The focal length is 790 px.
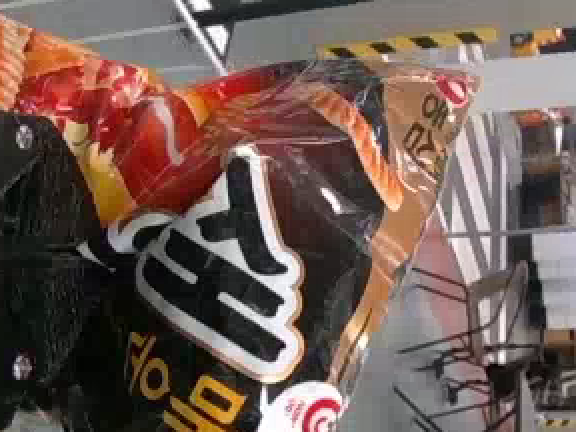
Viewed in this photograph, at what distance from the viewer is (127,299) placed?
157mm

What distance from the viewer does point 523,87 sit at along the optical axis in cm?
29.3

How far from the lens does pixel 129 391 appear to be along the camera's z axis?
0.152m

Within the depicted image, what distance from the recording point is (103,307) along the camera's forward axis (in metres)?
0.160

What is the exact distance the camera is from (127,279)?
0.158m

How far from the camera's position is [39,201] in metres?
0.152

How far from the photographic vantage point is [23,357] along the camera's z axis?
141 mm

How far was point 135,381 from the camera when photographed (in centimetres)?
15.2
